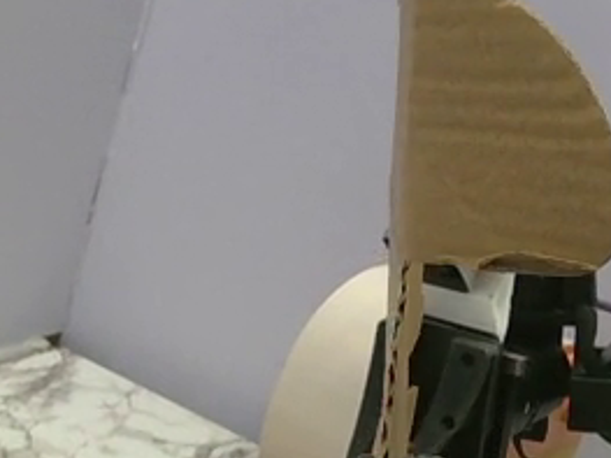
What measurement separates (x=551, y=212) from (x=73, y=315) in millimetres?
990

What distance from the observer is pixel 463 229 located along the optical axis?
0.418 ft

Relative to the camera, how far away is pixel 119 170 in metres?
1.023

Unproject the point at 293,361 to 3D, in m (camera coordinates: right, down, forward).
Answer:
(-0.008, 0.101, 0.692)

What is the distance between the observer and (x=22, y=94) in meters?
0.881

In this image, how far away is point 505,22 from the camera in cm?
12.6

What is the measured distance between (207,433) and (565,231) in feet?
2.723

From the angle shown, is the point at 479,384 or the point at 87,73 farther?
the point at 87,73

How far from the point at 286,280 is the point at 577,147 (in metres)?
0.838

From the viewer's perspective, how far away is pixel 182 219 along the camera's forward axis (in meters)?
0.999

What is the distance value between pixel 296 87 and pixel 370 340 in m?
0.351

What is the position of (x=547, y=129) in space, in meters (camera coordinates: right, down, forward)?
(0.033, -0.014, 0.124)

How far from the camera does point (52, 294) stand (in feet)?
3.364

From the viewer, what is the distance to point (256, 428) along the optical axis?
971mm

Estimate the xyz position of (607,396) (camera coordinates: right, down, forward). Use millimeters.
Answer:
(165, 91, 478)

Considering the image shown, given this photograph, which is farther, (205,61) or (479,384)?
(205,61)

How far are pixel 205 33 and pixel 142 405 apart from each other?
377mm

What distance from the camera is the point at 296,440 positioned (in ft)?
2.247

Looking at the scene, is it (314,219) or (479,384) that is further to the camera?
(314,219)

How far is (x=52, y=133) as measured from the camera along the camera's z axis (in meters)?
0.938
